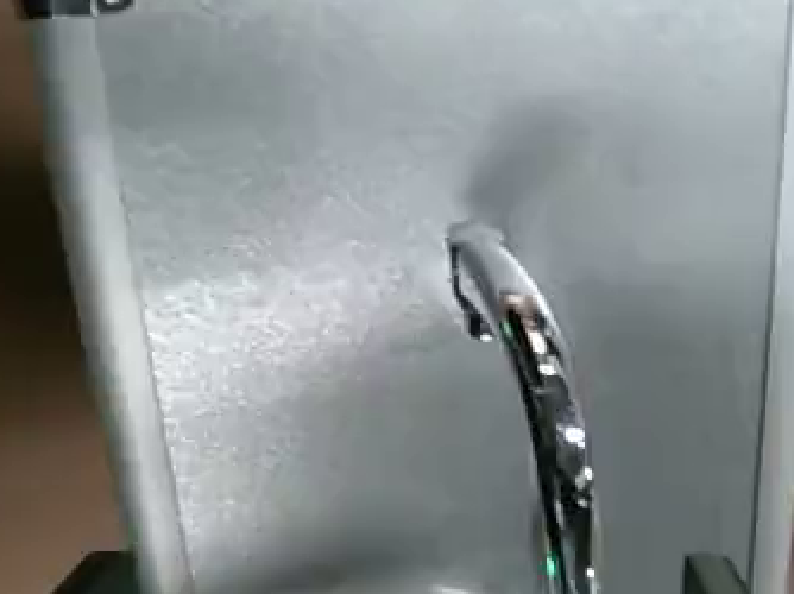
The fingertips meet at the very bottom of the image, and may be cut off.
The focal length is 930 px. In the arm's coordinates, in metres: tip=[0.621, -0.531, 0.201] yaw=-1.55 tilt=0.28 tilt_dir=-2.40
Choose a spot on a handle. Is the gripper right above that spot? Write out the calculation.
Handle: at (500, 302)
Spot straight below the gripper: (392, 448)
Gap right in the picture ≈ 0.019 m
Gap up in the picture ≈ 0.040 m
Picture right, in the arm's axes = (cos(yaw), sin(yaw)) = (cos(-1.55), sin(-1.55)) = (0.021, -1.000)
Picture up, in the arm's axes = (-sin(yaw), cos(yaw)) = (1.000, 0.021)
Move = gap right × picture right + gap up × picture up = 0.019 × (0.021, -1.000) + 0.040 × (1.000, 0.021) = (0.040, -0.018) m
Goal = tip + move = (0.621, -0.531) + (0.040, -0.018) = (0.661, -0.549) m
Distance to move = √(0.040² + (-0.018)²) = 0.044 m
Lined up (within 0.02 m)? 0.044 ≥ 0.02, so no
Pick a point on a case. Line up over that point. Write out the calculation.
Case: at (443, 155)
Spot straight below the gripper: (392, 448)
Gap right in the picture ≈ 0.012 m
Gap up in the picture ≈ 0.062 m
Picture right, in the arm's axes = (cos(yaw), sin(yaw)) = (cos(-1.55), sin(-1.55)) = (0.021, -1.000)
Picture up, in the arm's axes = (-sin(yaw), cos(yaw)) = (1.000, 0.021)
Move = gap right × picture right + gap up × picture up = 0.012 × (0.021, -1.000) + 0.062 × (1.000, 0.021) = (0.062, -0.011) m
Goal = tip + move = (0.621, -0.531) + (0.062, -0.011) = (0.683, -0.542) m
Distance to move = √(0.062² + (-0.011)²) = 0.063 m
Lined up to begin with (within 0.02 m)? 0.063 ≥ 0.02, so no
